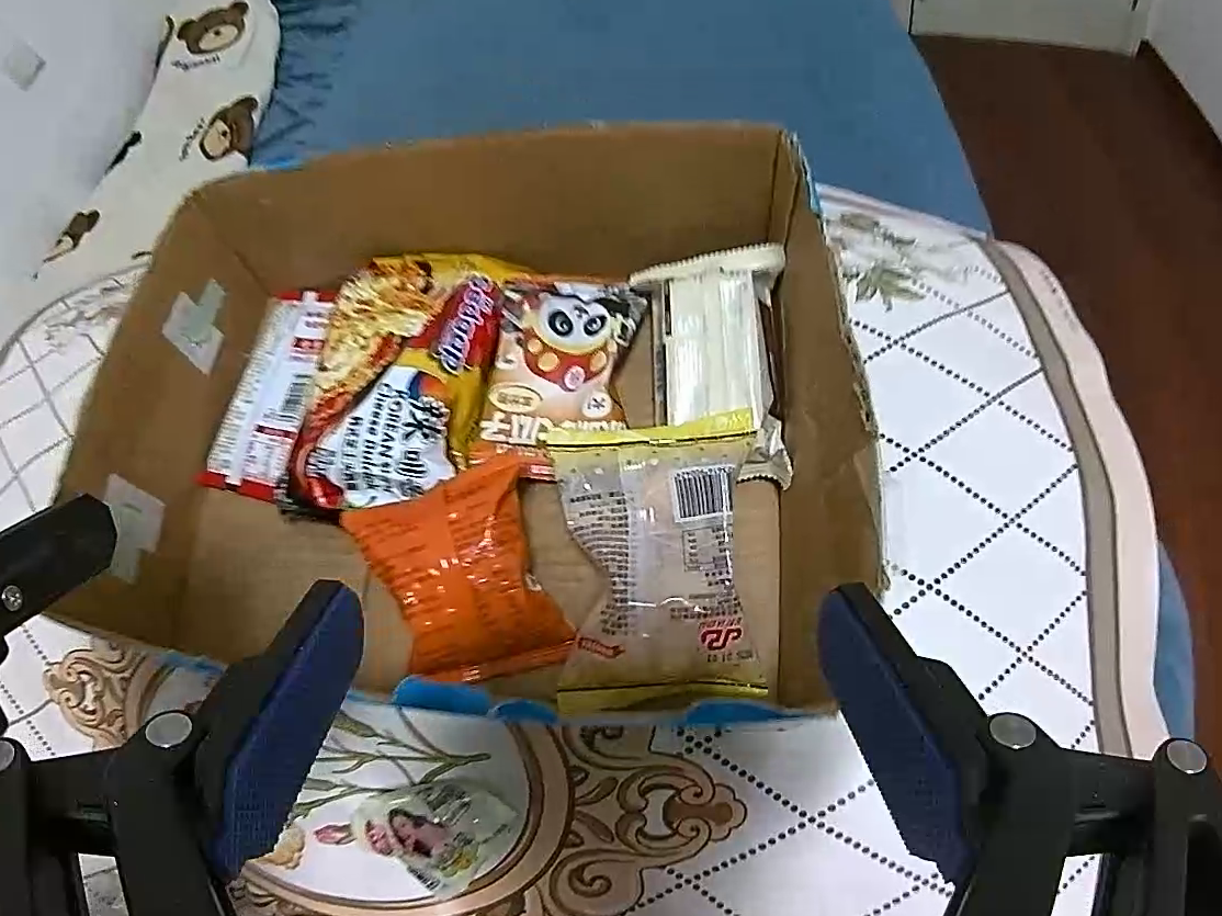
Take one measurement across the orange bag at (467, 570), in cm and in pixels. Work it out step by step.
Actual size ≈ 9.0 cm
Endpoints: (430, 488), (514, 673)
Apparent size = sqrt((514 - 430)^2 + (673 - 488)^2) = 203 px
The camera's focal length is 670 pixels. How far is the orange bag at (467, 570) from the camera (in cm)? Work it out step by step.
Depth = focal length * actual size / apparent size = 670 * 9.0 / 203 = 29.7 cm
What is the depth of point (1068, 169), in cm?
119.9
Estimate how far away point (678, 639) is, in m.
0.253
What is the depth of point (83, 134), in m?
0.990
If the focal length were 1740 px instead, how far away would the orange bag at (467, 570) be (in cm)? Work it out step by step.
Depth = focal length * actual size / apparent size = 1740 * 9.0 / 203 = 77.1 cm
